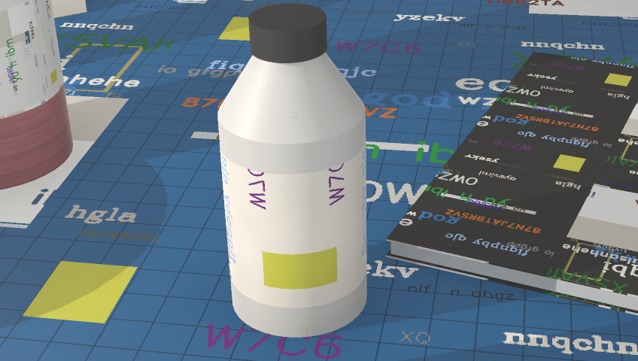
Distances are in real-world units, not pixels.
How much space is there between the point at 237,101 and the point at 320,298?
0.291 feet

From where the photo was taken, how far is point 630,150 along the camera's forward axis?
57.3 centimetres

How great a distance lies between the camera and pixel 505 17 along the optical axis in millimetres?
777

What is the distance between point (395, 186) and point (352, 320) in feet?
0.391

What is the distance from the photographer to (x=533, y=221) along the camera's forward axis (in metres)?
0.514

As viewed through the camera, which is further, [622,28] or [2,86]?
[622,28]

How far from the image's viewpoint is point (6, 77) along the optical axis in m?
0.551

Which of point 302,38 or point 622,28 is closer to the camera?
point 302,38

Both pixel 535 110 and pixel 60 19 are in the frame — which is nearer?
pixel 535 110

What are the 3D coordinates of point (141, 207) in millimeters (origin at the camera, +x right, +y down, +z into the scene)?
(-90, 14, 555)

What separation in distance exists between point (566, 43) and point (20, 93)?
0.366 meters

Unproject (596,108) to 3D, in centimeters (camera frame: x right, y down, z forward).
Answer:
(15.7, -4.1, 61.9)

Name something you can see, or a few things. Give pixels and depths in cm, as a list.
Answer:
- bottle (294, 180): 42.0 cm

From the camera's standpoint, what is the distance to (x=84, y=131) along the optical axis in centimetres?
63.4

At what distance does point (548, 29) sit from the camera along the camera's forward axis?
2.476ft

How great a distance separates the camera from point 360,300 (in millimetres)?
467

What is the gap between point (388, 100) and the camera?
0.660m

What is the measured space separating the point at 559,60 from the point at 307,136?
1.032 ft
